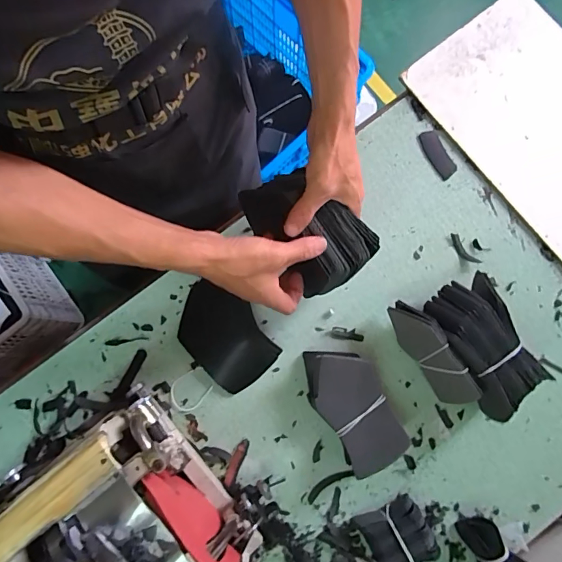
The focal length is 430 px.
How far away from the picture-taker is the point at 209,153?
51.3 cm

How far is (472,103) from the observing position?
1.876 ft

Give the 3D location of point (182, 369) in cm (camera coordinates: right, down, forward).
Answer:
(-12.5, 11.3, 53.9)

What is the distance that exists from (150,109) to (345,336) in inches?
13.34

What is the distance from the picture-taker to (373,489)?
0.52 metres

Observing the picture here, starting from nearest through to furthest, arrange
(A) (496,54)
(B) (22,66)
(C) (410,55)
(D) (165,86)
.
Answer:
(B) (22,66) → (D) (165,86) → (A) (496,54) → (C) (410,55)

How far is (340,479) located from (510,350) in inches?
9.87

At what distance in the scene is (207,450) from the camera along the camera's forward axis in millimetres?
527

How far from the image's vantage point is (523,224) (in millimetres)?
554

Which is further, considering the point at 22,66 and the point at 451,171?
the point at 451,171

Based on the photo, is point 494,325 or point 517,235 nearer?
point 494,325

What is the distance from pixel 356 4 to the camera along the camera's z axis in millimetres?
379

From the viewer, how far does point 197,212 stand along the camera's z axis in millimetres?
594

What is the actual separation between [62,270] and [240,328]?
0.96 m

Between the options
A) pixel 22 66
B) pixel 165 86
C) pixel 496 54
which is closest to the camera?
pixel 22 66

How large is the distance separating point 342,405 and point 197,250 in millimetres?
252

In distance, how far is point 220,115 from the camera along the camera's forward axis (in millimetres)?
482

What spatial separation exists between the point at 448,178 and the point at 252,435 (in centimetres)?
41.8

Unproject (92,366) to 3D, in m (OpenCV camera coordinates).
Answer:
(-0.239, 0.108, 0.538)

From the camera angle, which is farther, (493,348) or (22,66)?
(493,348)

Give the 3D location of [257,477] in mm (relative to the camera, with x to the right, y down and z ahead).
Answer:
(-29, 242, 523)

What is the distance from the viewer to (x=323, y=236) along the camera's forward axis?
454 mm

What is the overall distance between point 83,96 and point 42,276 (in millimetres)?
1036
